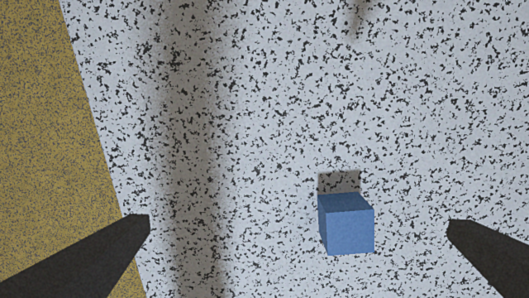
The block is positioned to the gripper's right.
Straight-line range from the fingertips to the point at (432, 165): twenty centimetres.
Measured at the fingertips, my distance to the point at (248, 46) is sixteen centimetres.
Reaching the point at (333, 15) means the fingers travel four centimetres right, ten centimetres up and fifteen centimetres forward.
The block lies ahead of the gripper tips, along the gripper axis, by ten centimetres.
